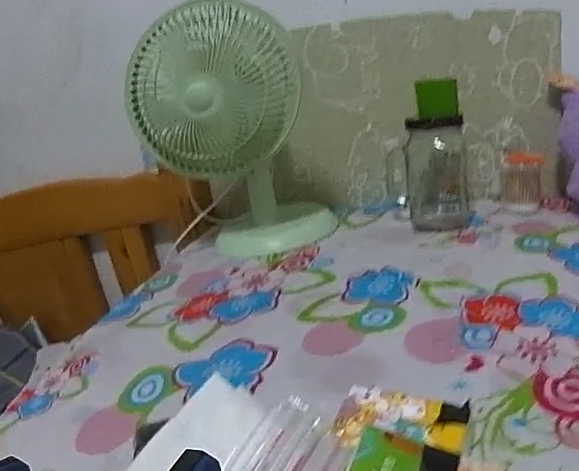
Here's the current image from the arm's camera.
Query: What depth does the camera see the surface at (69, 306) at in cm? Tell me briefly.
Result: Depth: 99 centimetres.
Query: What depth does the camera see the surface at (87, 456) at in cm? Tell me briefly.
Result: Depth: 32 centimetres.
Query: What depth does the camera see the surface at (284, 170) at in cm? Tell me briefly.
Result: Depth: 79 centimetres.
